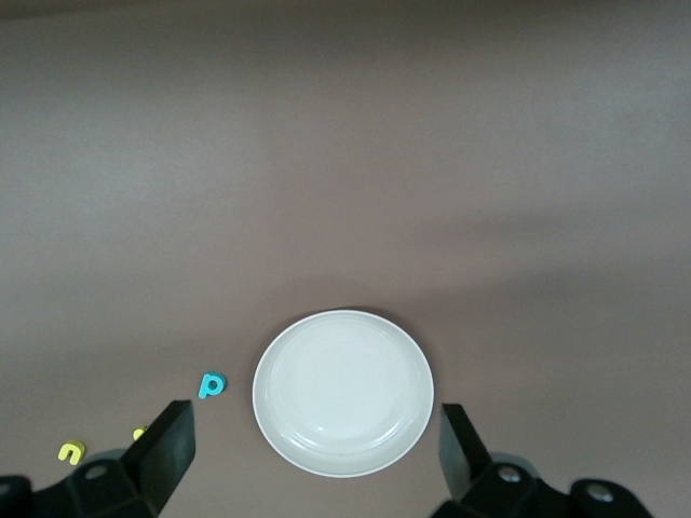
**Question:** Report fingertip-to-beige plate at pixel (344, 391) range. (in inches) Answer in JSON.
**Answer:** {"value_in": 12.8}

